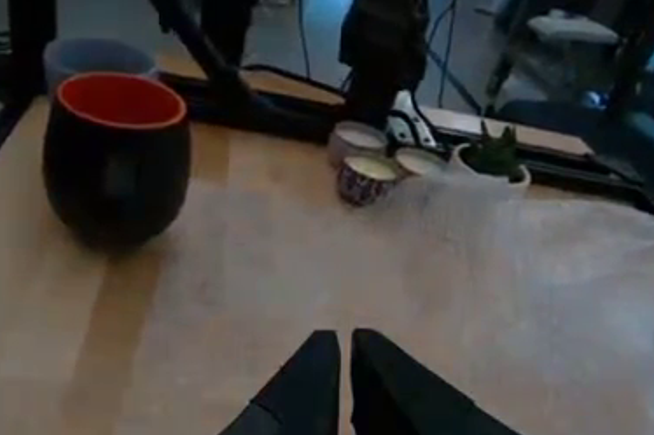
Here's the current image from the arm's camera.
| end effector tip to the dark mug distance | 31.2 centimeters |
